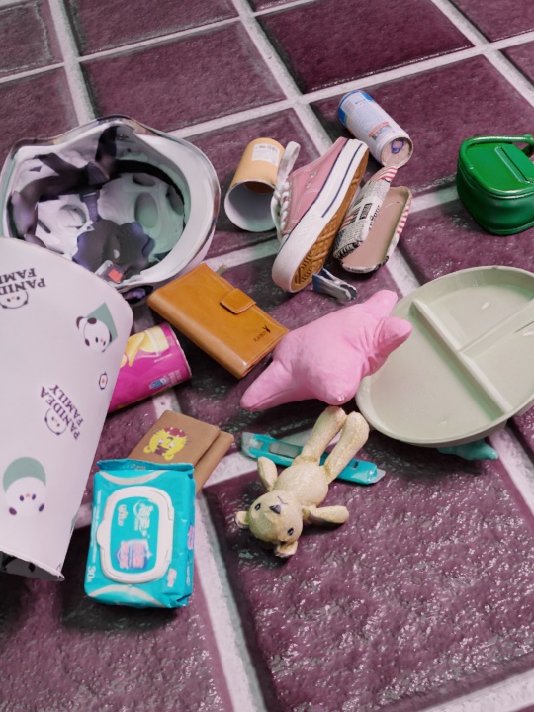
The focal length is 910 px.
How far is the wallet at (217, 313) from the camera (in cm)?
99.9
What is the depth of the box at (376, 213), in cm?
110.2
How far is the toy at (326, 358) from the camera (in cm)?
92.0
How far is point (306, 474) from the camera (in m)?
0.823
